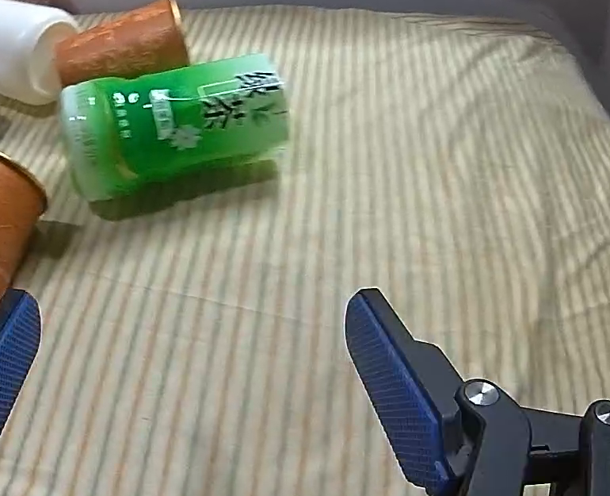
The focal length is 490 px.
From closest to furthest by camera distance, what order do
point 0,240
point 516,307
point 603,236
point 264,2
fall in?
point 0,240 → point 516,307 → point 603,236 → point 264,2

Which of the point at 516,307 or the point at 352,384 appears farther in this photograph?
the point at 516,307

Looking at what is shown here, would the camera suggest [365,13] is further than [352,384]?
Yes

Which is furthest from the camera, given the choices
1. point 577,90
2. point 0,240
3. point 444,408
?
point 577,90

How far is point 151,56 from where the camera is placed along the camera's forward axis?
0.869ft

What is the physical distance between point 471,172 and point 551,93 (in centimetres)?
13.0

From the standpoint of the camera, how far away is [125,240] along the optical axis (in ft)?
0.812

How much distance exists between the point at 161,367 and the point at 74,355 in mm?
42

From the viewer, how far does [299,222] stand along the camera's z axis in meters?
0.264

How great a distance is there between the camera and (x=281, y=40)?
364 millimetres

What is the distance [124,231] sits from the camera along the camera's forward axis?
251mm

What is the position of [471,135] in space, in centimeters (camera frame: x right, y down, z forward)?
(11.3, -6.9, 30.5)

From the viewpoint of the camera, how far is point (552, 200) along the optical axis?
0.281m

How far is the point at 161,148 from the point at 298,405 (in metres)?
0.140

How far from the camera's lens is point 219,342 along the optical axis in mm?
222

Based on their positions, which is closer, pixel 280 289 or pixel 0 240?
pixel 0 240

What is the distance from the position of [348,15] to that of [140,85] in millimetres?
227

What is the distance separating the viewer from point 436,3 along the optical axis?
0.410m

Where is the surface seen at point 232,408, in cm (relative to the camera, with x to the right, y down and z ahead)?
(-2.9, 7.0, 20.4)

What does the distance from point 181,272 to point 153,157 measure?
60mm

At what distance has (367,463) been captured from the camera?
195 millimetres

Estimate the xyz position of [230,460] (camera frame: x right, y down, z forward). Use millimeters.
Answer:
(-27, 90, 191)
